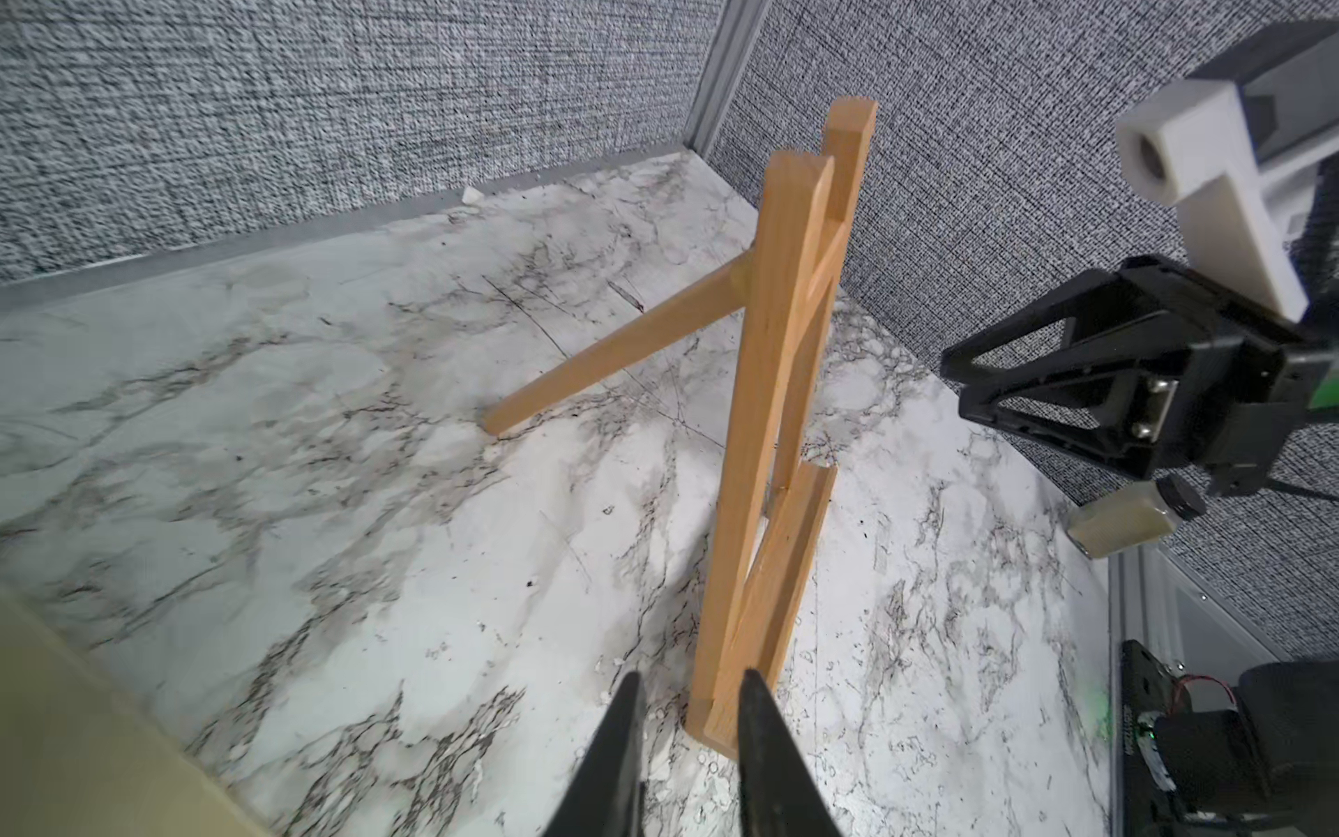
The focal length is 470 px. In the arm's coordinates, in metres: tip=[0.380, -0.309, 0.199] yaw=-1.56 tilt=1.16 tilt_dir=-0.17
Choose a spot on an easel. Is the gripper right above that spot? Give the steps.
Easel: pixel (778, 280)
Spot straight below the gripper: (540, 760)
Error right in the image ≈ 0.016 m
Error up in the image ≈ 0.095 m
Image right, in the arm's axes = (cos(yaw), sin(yaw)) = (cos(-1.56), sin(-1.56)) = (0.011, -1.000)
Image up, in the arm's axes = (-sin(yaw), cos(yaw)) = (1.000, 0.011)
Move = error right × image right + error up × image up = 0.016 × (0.011, -1.000) + 0.095 × (1.000, 0.011) = (0.095, -0.015) m
Goal = tip + move = (0.380, -0.309) + (0.095, -0.015) = (0.475, -0.324) m
Distance to move = √(0.095² + (-0.015)²) = 0.096 m
Lined up (within 0.02 m)? 0.096 ≥ 0.02, so no
